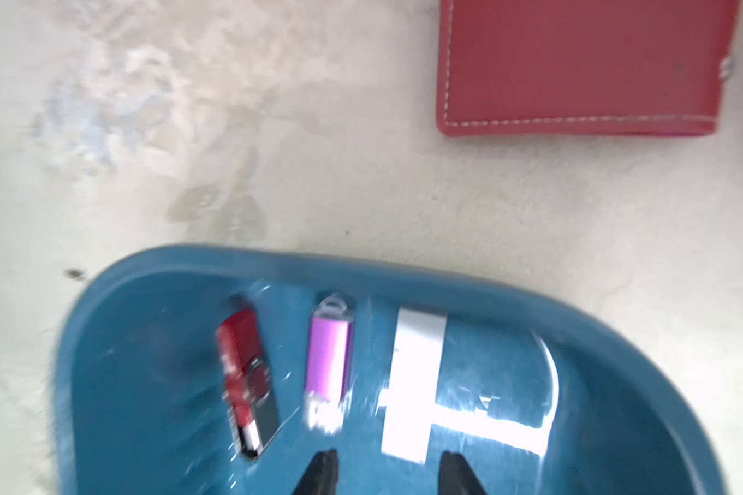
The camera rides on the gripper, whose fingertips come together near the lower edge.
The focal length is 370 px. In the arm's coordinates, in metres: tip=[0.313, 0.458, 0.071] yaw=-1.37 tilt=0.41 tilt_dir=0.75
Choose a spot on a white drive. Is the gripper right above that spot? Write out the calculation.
White drive: at (414, 384)
Going straight down, the gripper lands at: (419, 387)
Offset right in the picture ~ -0.002 m
Offset up in the picture ~ 0.001 m
Picture right, in the arm's axes = (cos(yaw), sin(yaw)) = (cos(-1.37), sin(-1.37)) = (0.199, -0.980)
Picture up, in the arm's axes = (-sin(yaw), cos(yaw)) = (0.980, 0.199)
Move = offset right * picture right + offset up * picture up = -0.002 * (0.199, -0.980) + 0.001 * (0.980, 0.199) = (0.001, 0.002) m
New position = tip + move = (0.313, 0.458) + (0.001, 0.002) = (0.314, 0.460) m
Distance to move = sqrt(0.001**2 + 0.002**2) = 0.002 m
Lined up (within 0.02 m)? 0.002 < 0.02, so yes
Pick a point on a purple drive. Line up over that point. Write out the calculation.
Purple drive: at (330, 362)
Going straight down, the gripper lands at: (419, 387)
Offset right in the picture ~ -0.036 m
Offset up in the picture ~ 0.009 m
Picture right, in the arm's axes = (cos(yaw), sin(yaw)) = (cos(-1.37), sin(-1.37)) = (0.199, -0.980)
Picture up, in the arm's axes = (-sin(yaw), cos(yaw)) = (0.980, 0.199)
Move = offset right * picture right + offset up * picture up = -0.036 * (0.199, -0.980) + 0.009 * (0.980, 0.199) = (0.002, 0.037) m
New position = tip + move = (0.313, 0.458) + (0.002, 0.037) = (0.315, 0.495) m
Distance to move = sqrt(0.002**2 + 0.037**2) = 0.037 m
Lined up before the move (within 0.02 m)? 0.037 >= 0.02, so no
